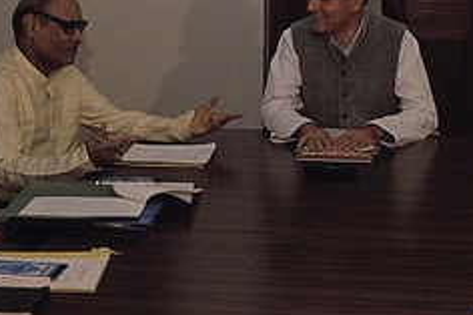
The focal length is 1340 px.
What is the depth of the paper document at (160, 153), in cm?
380.3
